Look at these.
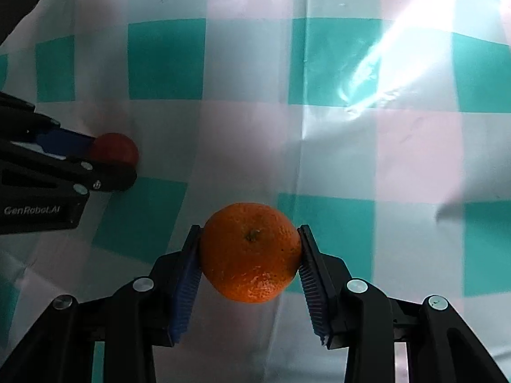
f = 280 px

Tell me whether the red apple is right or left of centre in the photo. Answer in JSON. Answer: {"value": "left"}
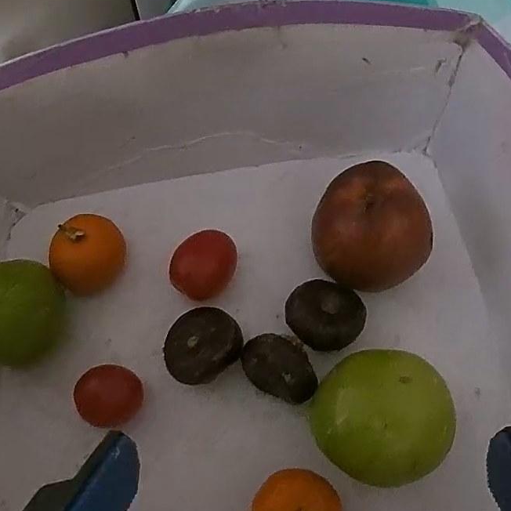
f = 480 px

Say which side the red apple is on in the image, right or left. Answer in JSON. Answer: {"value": "right"}
